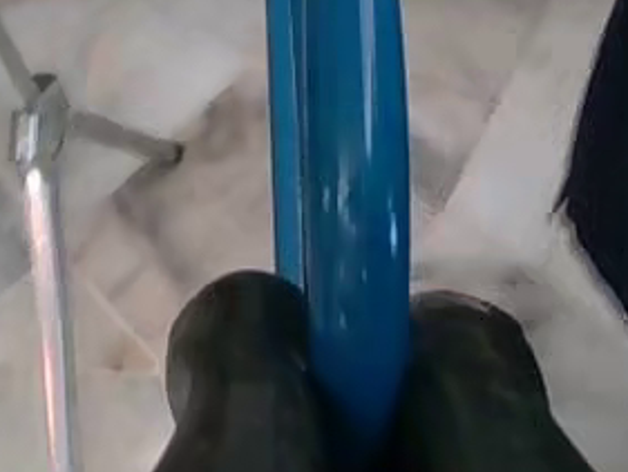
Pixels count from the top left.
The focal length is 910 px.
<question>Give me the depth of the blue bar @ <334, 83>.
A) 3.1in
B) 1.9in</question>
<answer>A</answer>
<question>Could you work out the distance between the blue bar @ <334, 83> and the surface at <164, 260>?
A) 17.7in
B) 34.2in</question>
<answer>B</answer>
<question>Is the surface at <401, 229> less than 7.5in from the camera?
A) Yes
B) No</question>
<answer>A</answer>
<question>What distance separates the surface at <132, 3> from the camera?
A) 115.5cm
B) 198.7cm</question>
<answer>A</answer>
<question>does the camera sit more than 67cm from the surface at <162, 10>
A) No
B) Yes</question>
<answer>B</answer>
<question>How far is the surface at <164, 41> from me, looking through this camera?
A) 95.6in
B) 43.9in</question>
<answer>B</answer>
